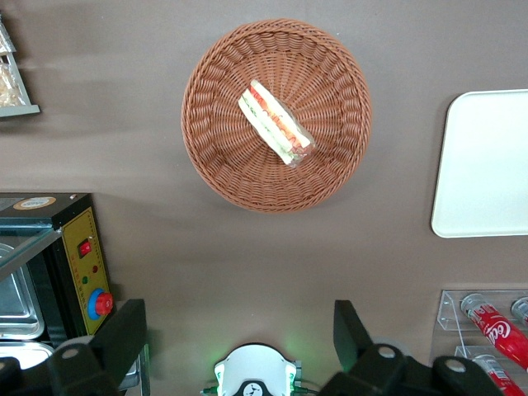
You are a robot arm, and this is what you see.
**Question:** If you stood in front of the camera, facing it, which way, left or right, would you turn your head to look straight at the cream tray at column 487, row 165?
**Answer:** left

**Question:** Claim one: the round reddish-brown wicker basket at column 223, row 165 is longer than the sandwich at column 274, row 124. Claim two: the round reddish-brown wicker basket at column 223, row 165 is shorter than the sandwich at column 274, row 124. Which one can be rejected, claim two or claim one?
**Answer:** claim two

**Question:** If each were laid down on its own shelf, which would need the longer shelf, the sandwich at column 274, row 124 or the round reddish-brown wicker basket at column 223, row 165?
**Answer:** the round reddish-brown wicker basket

